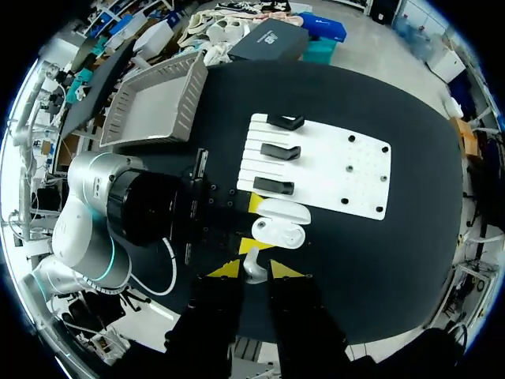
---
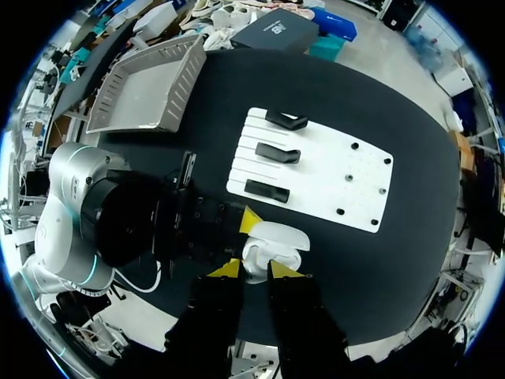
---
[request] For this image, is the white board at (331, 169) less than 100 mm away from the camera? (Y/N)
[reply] N
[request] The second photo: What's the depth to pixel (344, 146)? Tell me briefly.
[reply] 256 mm or so.
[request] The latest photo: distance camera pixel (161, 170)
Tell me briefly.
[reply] 308 mm, roughly.
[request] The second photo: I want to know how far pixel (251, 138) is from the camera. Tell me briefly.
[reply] Roughly 276 mm.
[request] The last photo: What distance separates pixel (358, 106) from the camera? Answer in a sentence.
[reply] It's roughly 254 mm from the lens.
